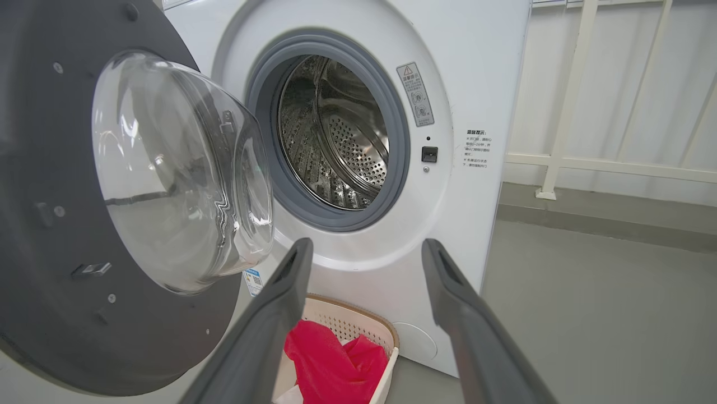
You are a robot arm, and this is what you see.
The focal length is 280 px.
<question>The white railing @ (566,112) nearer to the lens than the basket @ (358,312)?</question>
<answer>No.</answer>
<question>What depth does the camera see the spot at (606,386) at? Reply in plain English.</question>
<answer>The depth is 54.3 centimetres.</answer>
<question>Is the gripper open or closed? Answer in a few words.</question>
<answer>The gripper is open.</answer>
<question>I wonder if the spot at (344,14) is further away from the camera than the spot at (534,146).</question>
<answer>No.</answer>
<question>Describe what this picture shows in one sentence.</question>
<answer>A gripper is held in front of a white front-loading washing machine with its round door open, and a light-coloured basket holding red cloth sits on the grey floor below.</answer>
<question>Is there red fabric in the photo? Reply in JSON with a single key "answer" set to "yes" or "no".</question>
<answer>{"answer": "yes"}</answer>
